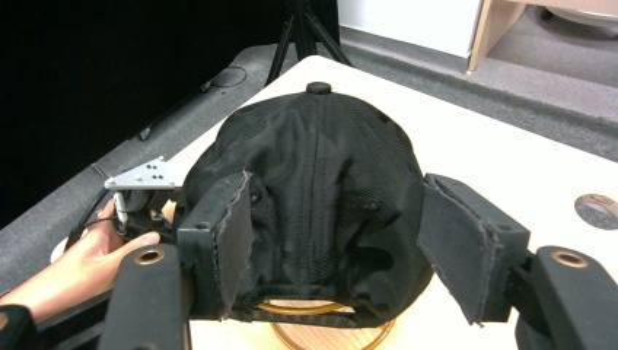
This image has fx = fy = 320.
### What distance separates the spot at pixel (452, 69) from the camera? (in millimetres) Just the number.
1499

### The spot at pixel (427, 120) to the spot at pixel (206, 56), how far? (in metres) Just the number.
1.477

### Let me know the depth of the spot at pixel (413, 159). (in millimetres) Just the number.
199

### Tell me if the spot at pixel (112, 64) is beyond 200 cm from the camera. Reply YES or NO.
NO

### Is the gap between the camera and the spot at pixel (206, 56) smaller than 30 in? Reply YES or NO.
NO

